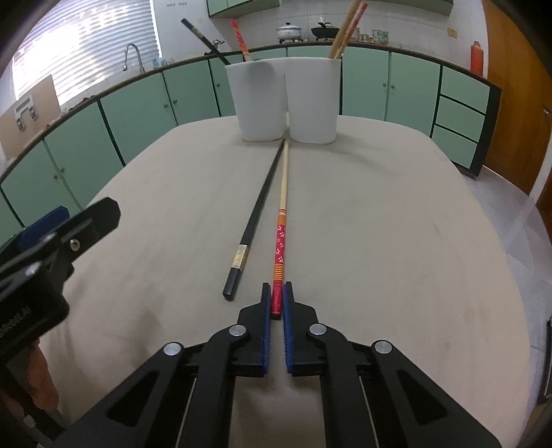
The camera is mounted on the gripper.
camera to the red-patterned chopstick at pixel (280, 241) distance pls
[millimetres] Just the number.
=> 150
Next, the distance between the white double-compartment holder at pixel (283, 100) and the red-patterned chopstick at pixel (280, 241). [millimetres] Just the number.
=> 204
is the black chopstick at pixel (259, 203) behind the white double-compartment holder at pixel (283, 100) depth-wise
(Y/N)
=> N.
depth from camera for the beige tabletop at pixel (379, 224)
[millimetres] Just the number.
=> 157
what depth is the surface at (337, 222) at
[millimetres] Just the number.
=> 163
